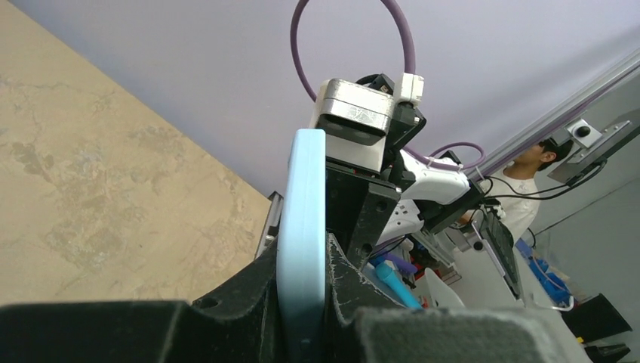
Compute the depth of the spot at (345, 291) in camera coordinates. In centimetres, please. -> 8.1
Is the phone case at (302, 228) more than 5 cm from where the picture was taken? -> Yes
What's the z-distance of the spot at (599, 313) from the camera in centimetres? -> 204.4
What distance separates the spot at (23, 251) from the camera in centimetres? -> 39.0
how far away is the spot at (614, 138) from the camera in this shot
In centimetres, please. -> 60.0
